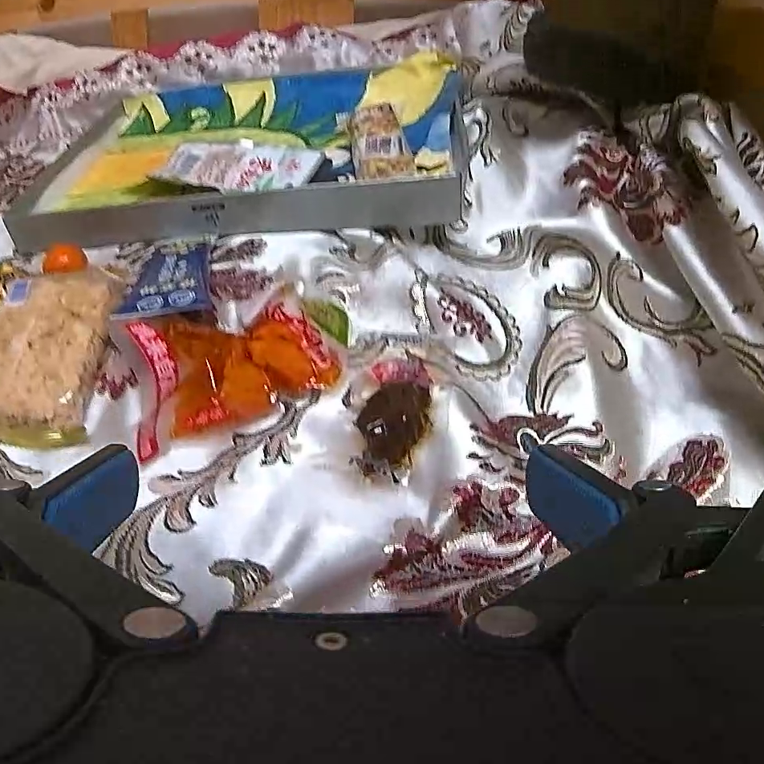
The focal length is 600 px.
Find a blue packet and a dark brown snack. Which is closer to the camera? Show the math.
Blue packet: at (171, 282), depth: about 28.7 cm
Dark brown snack: at (394, 420), depth: about 24.6 cm
Comparison: 24.6 < 28.7
Closer: dark brown snack
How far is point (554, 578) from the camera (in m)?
0.064
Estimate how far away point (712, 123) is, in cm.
28.6
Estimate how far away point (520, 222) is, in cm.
40.3
